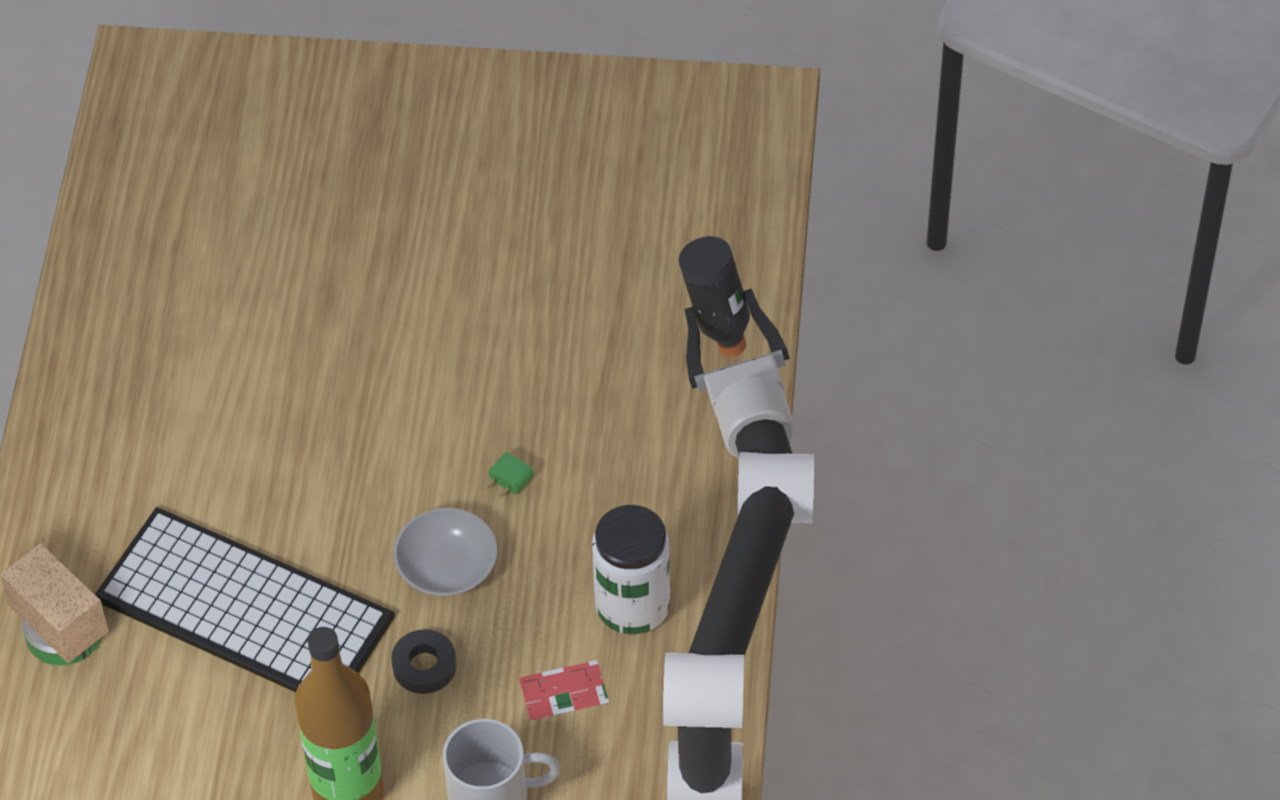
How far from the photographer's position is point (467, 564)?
12.831 feet

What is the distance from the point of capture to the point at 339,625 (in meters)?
3.854

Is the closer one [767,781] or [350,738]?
[350,738]

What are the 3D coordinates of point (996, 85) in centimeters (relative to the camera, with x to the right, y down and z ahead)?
(50.8, -44.8, 512.5)

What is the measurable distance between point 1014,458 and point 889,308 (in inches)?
11.51

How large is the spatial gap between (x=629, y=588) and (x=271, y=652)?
393mm

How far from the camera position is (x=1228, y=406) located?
480.3 cm

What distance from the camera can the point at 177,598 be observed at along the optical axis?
3.880 meters

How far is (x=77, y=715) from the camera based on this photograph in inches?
150.20

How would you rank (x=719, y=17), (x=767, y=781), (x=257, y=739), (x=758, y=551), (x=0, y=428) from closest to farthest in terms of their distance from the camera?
(x=758, y=551) → (x=257, y=739) → (x=767, y=781) → (x=0, y=428) → (x=719, y=17)

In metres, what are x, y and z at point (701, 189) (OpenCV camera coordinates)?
(0.072, -0.246, 4.206)

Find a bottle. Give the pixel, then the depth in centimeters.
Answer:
(716,292), 370.3 centimeters

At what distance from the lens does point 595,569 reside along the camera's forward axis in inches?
149.47

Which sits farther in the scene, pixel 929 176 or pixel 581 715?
pixel 929 176

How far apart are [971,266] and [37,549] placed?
1.608m

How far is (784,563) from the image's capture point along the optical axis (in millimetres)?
4673

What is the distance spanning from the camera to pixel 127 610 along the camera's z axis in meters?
3.873

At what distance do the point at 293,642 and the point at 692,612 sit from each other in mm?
429
